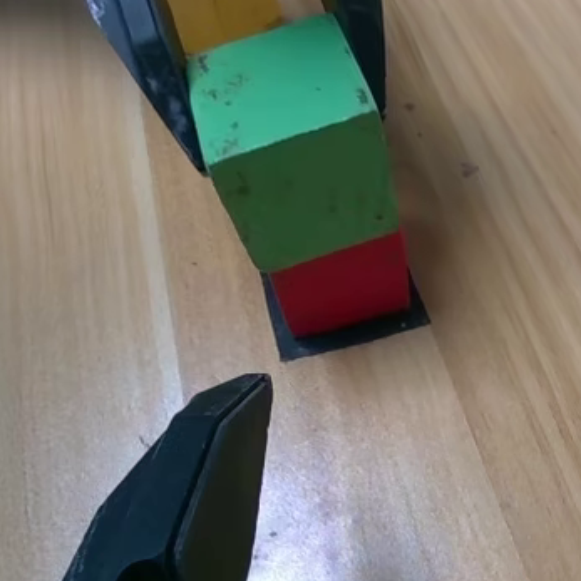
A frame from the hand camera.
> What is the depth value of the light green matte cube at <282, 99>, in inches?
The light green matte cube at <282, 99> sits about 5.7 in away.
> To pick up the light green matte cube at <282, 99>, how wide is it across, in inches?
Looks like 1.5 in.
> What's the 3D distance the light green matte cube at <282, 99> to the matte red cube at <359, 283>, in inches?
Looks like 2.3 in.
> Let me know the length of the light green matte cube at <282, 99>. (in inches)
2.1 in, roughly.
